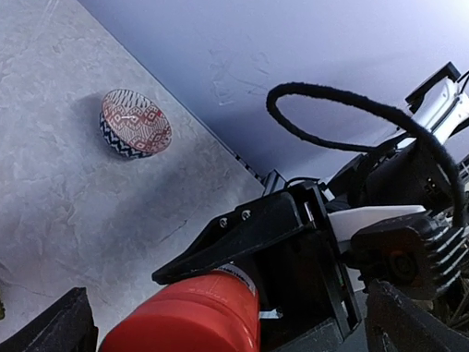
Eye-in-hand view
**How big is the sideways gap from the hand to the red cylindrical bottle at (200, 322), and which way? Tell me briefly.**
Around 0.3 inches left.

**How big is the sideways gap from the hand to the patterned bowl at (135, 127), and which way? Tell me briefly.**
Around 5.6 inches left.

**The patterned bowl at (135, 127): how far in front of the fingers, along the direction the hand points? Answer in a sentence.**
I'd say 16.1 inches.

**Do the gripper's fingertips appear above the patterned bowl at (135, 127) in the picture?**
No.

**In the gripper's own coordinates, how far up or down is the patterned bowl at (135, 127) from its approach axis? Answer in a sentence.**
It's 4.3 inches down.

